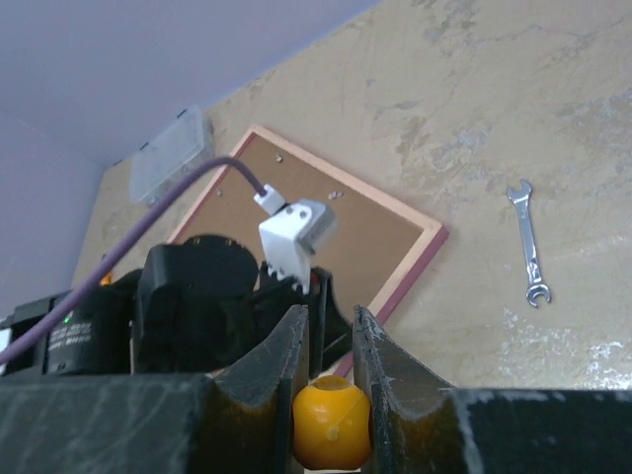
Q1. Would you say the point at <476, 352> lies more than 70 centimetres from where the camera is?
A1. Nope

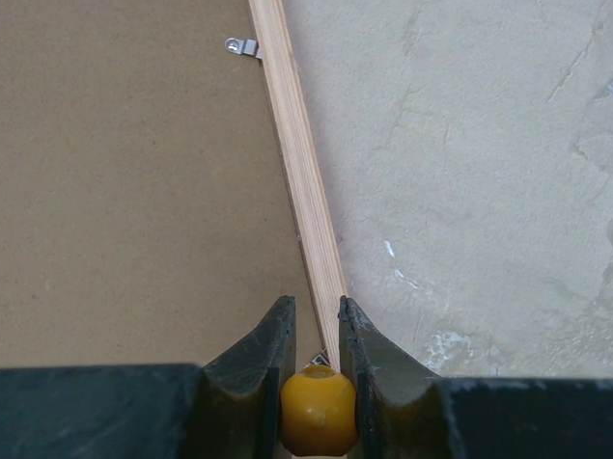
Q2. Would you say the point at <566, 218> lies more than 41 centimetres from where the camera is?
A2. Nope

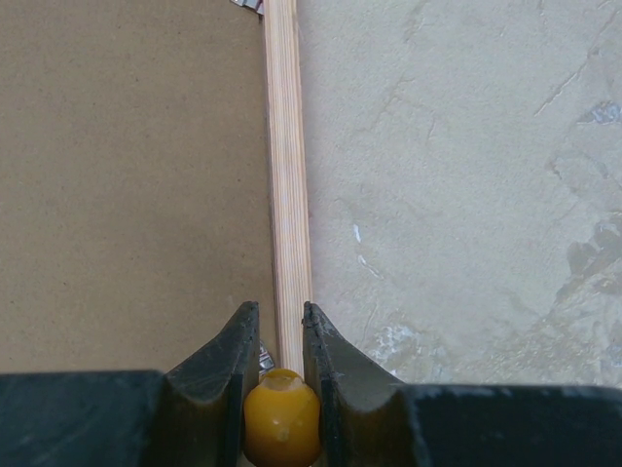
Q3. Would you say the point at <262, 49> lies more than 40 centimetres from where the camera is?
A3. Nope

